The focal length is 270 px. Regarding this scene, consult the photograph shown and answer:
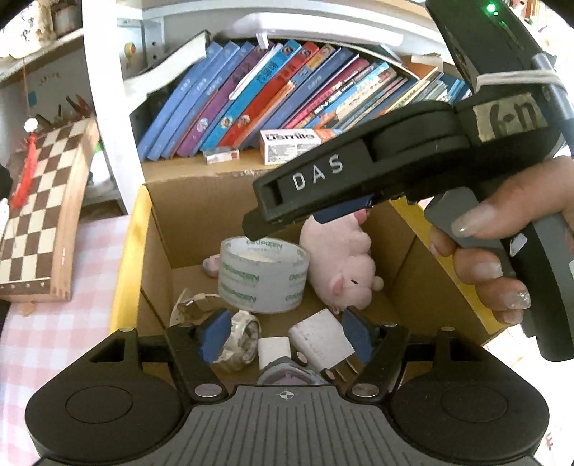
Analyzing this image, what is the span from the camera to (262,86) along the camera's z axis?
356 mm

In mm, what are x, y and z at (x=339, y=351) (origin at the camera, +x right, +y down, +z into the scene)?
(43, 87, 208)

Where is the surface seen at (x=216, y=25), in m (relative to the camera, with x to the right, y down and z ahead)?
(-0.144, -0.450, 0.389)

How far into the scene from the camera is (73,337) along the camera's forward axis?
0.702 feet

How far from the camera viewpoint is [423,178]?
0.09 metres

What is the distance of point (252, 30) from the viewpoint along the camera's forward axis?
9.33 inches

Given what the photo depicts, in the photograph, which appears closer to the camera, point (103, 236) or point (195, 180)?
point (195, 180)

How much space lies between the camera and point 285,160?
15.62 inches

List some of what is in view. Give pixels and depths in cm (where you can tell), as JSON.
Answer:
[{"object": "pink checked cloth", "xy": [79, 287], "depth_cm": 26.0}, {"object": "small tape roll", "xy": [240, 339], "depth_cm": 19.7}, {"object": "pink plush", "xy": [341, 265], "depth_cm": 23.8}, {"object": "folded chessboard", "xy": [40, 201]}, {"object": "cardboard box", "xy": [201, 215], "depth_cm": 25.2}, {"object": "white charger", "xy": [321, 339], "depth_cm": 21.5}]

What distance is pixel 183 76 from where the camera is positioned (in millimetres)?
328

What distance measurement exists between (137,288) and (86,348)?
147 mm

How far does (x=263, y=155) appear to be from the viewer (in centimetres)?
39.1

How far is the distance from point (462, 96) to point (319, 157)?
56.1cm

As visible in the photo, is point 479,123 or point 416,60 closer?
point 479,123

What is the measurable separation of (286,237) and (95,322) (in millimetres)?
241

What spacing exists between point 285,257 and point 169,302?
12.5cm

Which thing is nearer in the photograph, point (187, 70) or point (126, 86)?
point (126, 86)

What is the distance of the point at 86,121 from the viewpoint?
286 millimetres
